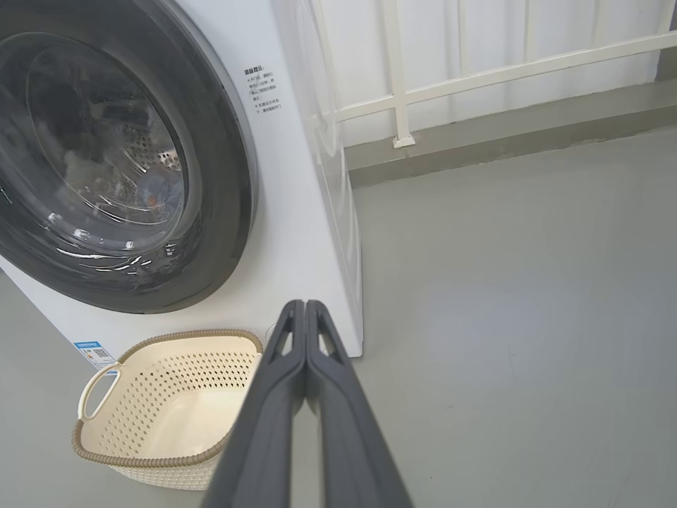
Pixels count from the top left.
### Given the white railing at pixel column 395, row 70 and the point at column 401, row 442, return the one farther from the camera.
A: the white railing at pixel column 395, row 70 B: the point at column 401, row 442
A

### How far back from the lens is the point at column 379, row 376?
A: 0.93 metres B: 0.58 metres
B

### How far back from the lens is the point at column 548, row 343?
A: 0.37 metres B: 0.87 metres C: 0.57 metres D: 0.24 metres
C

### From the camera, how far is the low grey ledge at pixel column 548, row 128?
A: 2.01 metres B: 1.09 metres C: 0.32 metres D: 0.59 metres
B

### Camera distance of the point at column 304, row 483?
A: 0.12 metres B: 0.23 metres C: 0.45 metres
C

### How much is the distance from the white railing at pixel column 395, row 70 to the low grey ledge at pixel column 548, row 128?
A: 0.49 metres B: 0.23 metres C: 0.11 metres D: 0.05 metres
A

### Can you tell how far the point at column 649, row 168 is from the camera?
A: 0.91 metres B: 1.70 metres C: 0.49 metres D: 3.17 metres
A

### Depth check: is the point at column 46, row 449 in front of the point at column 625, row 468 from the camera's point of view?
A: Yes B: No
B

